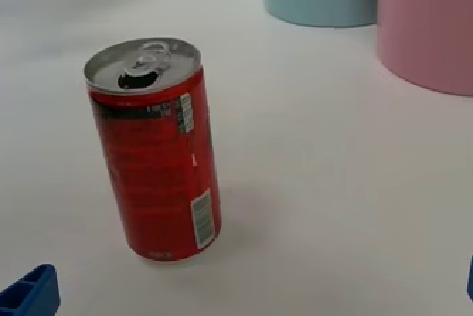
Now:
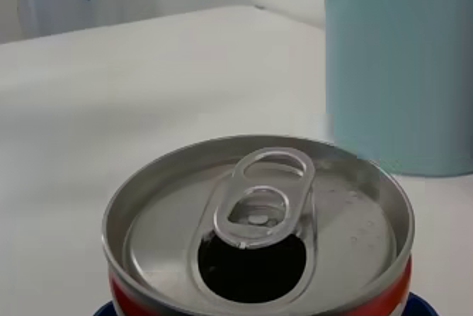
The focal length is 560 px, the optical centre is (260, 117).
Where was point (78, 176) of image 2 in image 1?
[65, 38]
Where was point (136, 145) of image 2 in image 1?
[111, 16]
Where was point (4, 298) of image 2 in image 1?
[15, 110]
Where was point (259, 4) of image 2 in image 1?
out of view
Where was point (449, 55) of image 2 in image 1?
out of view
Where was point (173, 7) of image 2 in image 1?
out of view
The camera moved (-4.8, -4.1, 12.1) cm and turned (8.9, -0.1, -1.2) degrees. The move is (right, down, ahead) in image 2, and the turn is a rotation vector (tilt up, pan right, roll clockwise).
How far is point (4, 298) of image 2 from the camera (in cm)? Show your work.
In image 1: (15, 110)
Lens distortion: small
Corrected for the turn = (15, 110) rotated by (-8.9, 0.1, 1.2) degrees = (13, 192)
Parallax in y = 192 − 298 = -106 px
Pixels from centre = 192 − 117 = 75 px
Depth = (focal length × move down − pixels from centre × move ahead) ÷ parallax = (560 × (-4.1) − 75 × 12.1) ÷ (-106) = (-2296 − 907.5) ÷ (-106) = -3203.5 ÷ (-106) = 30.2 cm
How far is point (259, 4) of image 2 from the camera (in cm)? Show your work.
In image 1: out of view, so can't triangulate
Depth ≈ 94.7 cm
